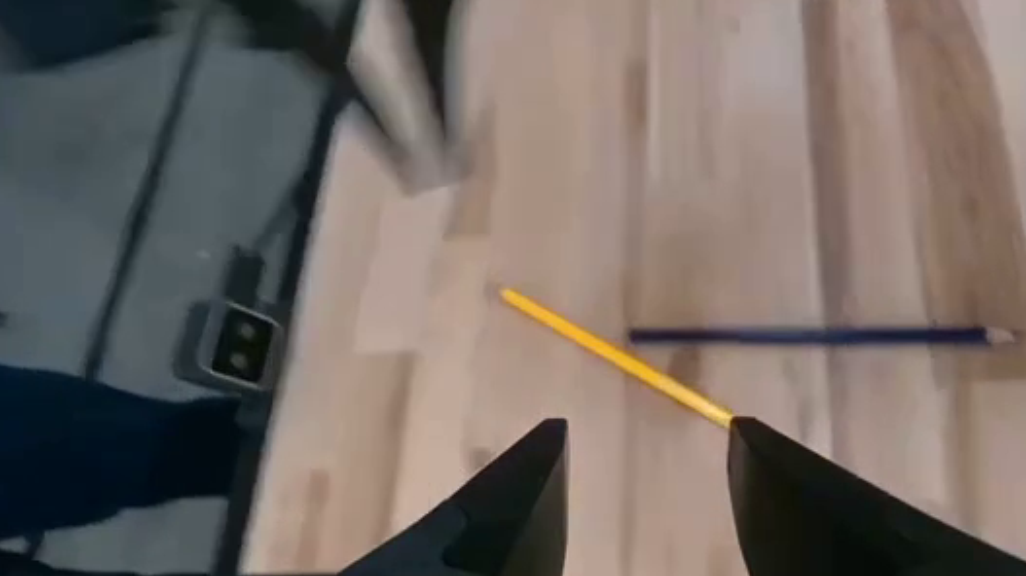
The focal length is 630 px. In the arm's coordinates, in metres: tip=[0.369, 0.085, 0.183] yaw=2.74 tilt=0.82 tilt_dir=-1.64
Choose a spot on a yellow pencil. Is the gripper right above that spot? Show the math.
Yellow pencil: pixel (538, 314)
Spot straight below the gripper: (763, 540)
Error right in the image ≈ -0.106 m
Error up in the image ≈ 0.120 m
Image right, in the arm's axes = (cos(yaw), sin(yaw)) = (cos(2.74), sin(2.74)) = (-0.920, 0.391)
Image up, in the arm's axes = (-sin(yaw), cos(yaw)) = (-0.391, -0.920)
Move = error right × image right + error up × image up = -0.106 × (-0.920, 0.391) + 0.120 × (-0.391, -0.920) = (0.051, -0.152) m
Target = tip + move = (0.369, 0.085) + (0.051, -0.152) = (0.420, -0.067) m
Length of the move = √(0.051² + (-0.152)²) = 0.160 m
Lined up (within 0.02 m)? 0.160 ≥ 0.02, so no
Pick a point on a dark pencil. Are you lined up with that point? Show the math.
Dark pencil: pixel (647, 335)
Spot straight below the gripper: (763, 540)
Error right in the image ≈ -0.047 m
Error up in the image ≈ 0.101 m
Image right, in the arm's axes = (cos(yaw), sin(yaw)) = (cos(2.74), sin(2.74)) = (-0.920, 0.391)
Image up, in the arm's axes = (-sin(yaw), cos(yaw)) = (-0.391, -0.920)
Move = error right × image right + error up × image up = -0.047 × (-0.920, 0.391) + 0.101 × (-0.391, -0.920) = (0.004, -0.111) m
Target = tip + move = (0.369, 0.085) + (0.004, -0.111) = (0.373, -0.026) m
Length of the move = √(0.004² + (-0.111)²) = 0.111 m
Lined up (within 0.02 m)? 0.111 ≥ 0.02, so no
